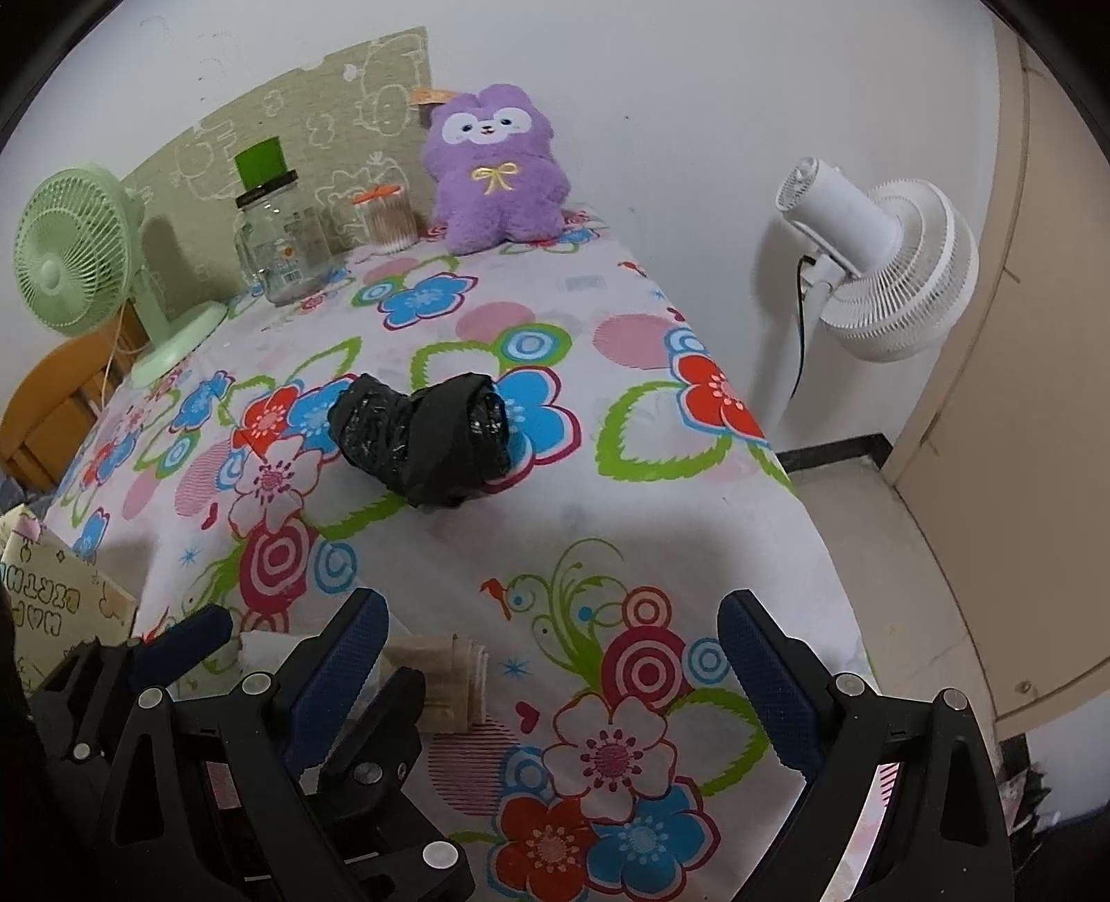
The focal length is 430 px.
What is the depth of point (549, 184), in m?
0.349
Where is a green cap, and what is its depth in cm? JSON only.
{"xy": [260, 164], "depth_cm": 26.1}
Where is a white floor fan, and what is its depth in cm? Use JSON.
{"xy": [892, 277], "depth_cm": 34.8}
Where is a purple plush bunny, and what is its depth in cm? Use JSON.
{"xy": [487, 148], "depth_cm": 32.0}
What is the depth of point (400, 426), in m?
0.176
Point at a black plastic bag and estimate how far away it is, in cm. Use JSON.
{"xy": [437, 443], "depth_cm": 15.5}
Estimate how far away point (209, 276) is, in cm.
42.8
